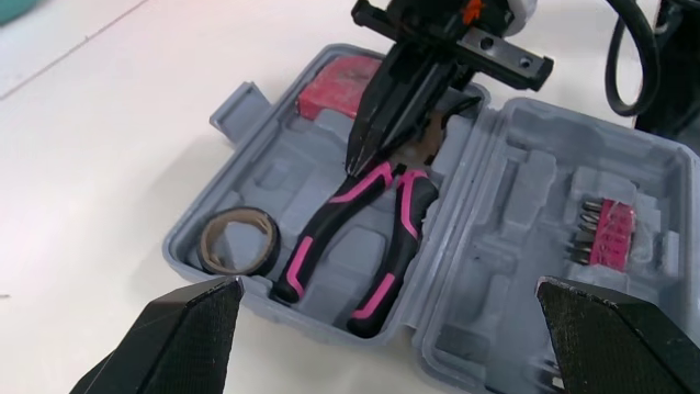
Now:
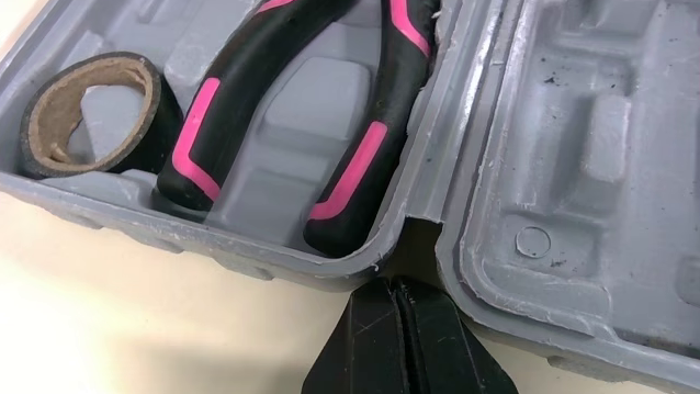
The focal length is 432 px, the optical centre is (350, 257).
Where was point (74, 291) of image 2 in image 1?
[109, 280]
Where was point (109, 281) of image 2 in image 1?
[129, 279]
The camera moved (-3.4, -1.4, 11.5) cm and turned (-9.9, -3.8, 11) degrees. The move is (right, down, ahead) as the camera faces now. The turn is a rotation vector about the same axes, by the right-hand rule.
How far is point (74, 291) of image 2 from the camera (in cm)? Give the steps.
Same point in image 1: (109, 280)
Lens distortion: small
Without the rotation = (109, 280) rotated by (9.9, 3.8, -11) degrees = (147, 247)
Shift in x = 147 - 74 = 73 px
Pixels from centre = 147 - 350 = -203 px
Depth = (focal length · move right - pixels from centre · move ahead) / shift = (432 · (-3.4) - (-203) · 11.5) / 73 = (-1468.8 - (-2334.5)) / 73 = 865.7 / 73 = 11.9 cm
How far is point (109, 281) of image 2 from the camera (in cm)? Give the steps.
Same point in image 1: (129, 279)
Lens distortion: small
Without the rotation = (129, 279) rotated by (9.9, 3.8, -11) degrees = (165, 243)
Shift in x = 165 - 109 = 56 px
Pixels from centre = 165 - 350 = -185 px
Depth = (focal length · move right - pixels from centre · move ahead) / shift = (432 · (-3.4) - (-185) · 11.5) / 56 = (-1468.8 - (-2127.5)) / 56 = 658.7 / 56 = 11.8 cm
